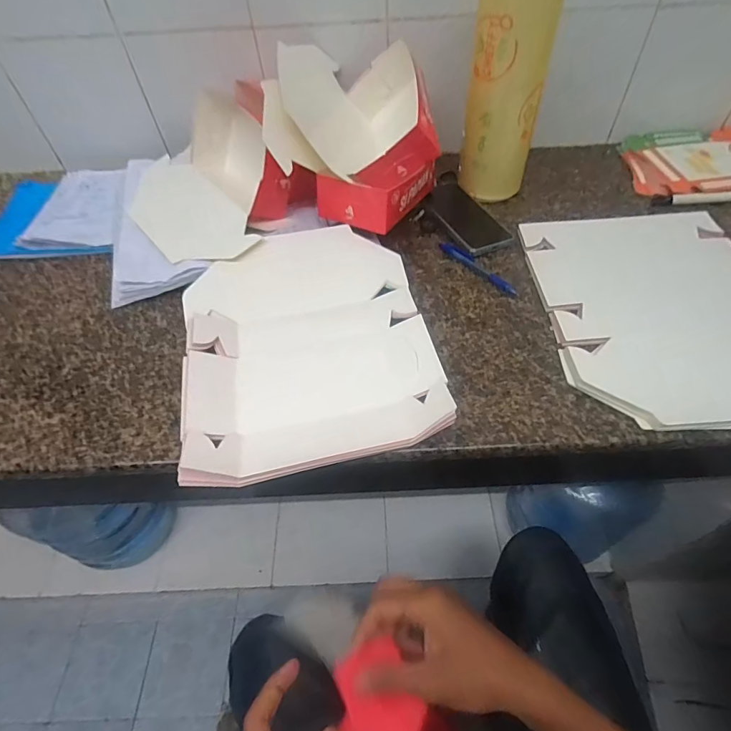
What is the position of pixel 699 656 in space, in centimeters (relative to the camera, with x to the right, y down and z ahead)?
(74.7, 65.1, 93.2)

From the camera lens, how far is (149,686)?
3.391 feet

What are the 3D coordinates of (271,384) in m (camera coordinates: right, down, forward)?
(-0.107, 0.022, 0.508)

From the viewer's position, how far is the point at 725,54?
711mm

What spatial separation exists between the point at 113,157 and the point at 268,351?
2.042 feet

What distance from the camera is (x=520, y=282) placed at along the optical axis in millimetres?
603

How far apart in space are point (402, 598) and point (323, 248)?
44.7 centimetres

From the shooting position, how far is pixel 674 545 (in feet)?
3.060

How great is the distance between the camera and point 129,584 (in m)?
1.144

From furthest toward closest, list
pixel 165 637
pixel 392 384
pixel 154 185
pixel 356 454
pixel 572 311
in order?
pixel 165 637, pixel 154 185, pixel 572 311, pixel 392 384, pixel 356 454

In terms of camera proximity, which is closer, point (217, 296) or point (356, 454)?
point (356, 454)

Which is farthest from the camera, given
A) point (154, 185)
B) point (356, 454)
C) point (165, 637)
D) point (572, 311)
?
point (165, 637)

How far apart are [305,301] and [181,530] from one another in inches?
35.33

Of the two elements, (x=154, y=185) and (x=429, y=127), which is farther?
(x=154, y=185)

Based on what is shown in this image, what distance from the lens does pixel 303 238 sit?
0.613 metres

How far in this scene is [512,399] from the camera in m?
0.480

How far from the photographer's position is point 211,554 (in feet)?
3.818

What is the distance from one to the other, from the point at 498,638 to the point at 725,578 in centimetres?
90.2

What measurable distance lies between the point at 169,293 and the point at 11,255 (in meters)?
0.278

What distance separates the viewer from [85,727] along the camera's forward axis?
0.993 metres

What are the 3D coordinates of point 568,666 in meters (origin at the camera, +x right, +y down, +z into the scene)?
(0.258, 0.384, 0.536)

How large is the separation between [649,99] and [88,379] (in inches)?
38.29
